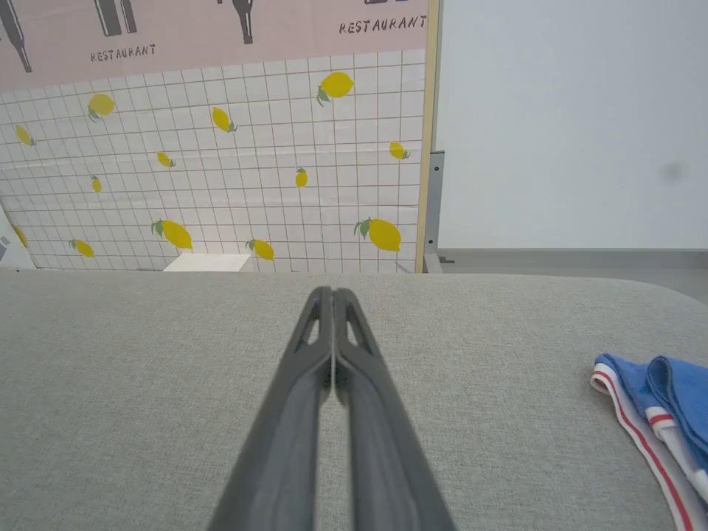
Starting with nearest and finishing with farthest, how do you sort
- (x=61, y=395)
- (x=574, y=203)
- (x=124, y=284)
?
(x=61, y=395), (x=124, y=284), (x=574, y=203)

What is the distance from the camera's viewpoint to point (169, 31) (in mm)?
762

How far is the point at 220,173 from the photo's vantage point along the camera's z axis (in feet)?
2.982

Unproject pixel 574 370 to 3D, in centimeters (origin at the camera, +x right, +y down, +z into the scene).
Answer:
(17.7, 8.5, 30.8)

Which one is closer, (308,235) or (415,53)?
(415,53)

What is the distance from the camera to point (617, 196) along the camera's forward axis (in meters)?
1.034

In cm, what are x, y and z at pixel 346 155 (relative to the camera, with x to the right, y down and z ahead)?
(-1.7, -25.9, 86.1)

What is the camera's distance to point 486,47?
0.892 meters

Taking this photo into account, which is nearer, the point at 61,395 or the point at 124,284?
the point at 61,395

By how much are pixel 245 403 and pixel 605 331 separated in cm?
32.9

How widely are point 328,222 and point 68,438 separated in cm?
75.4

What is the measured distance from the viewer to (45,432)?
0.814 feet

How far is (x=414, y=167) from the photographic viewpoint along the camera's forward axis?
86.2 cm

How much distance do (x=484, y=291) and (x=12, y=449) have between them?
1.469 ft

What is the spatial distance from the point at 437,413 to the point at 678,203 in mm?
1140

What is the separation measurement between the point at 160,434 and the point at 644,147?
3.958 ft

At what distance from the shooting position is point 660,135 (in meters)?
0.952

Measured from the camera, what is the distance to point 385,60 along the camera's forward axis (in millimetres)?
763

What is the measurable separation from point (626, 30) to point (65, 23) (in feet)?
4.217

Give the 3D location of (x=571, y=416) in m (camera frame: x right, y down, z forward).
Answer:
(0.152, 0.106, 0.267)

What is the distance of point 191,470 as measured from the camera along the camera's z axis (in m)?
0.228

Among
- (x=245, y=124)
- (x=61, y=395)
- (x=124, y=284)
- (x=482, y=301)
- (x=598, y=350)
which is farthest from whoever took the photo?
(x=245, y=124)

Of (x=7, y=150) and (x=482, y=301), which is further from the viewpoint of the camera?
(x=7, y=150)
